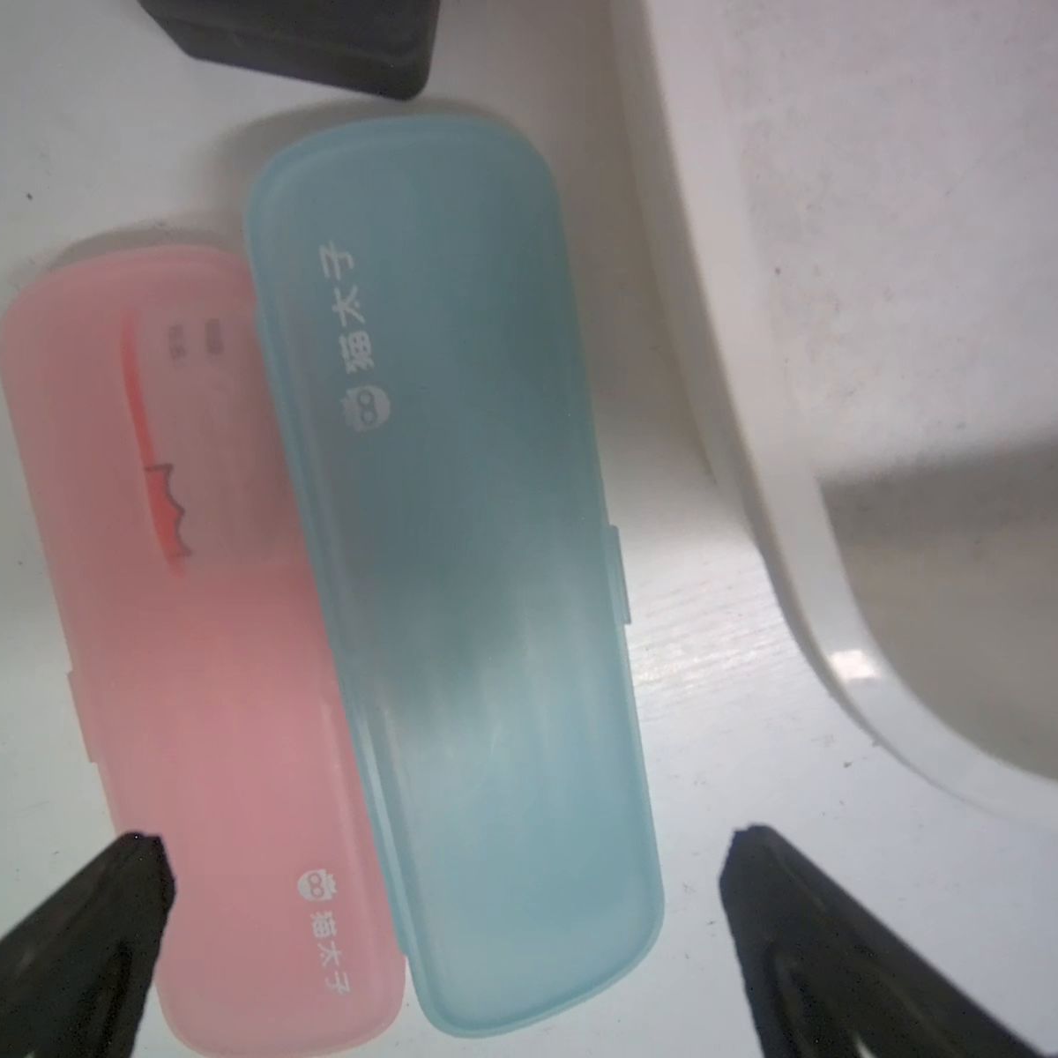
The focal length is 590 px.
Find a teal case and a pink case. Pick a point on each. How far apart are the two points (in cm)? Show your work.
Teal case: pixel (420, 339), depth ≈ 13.3 cm
Pink case: pixel (132, 368), depth ≈ 15.1 cm
Difference across the image ≈ 7.4 cm
Depth difference = 15.1 - 13.3 = 1.8 cm
Distance = √(difference across the image² + depth difference²) = √(7.4² + 1.8²) = 7.6 cm
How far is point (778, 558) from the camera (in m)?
0.085
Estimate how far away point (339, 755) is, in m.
0.161
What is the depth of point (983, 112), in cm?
14.6
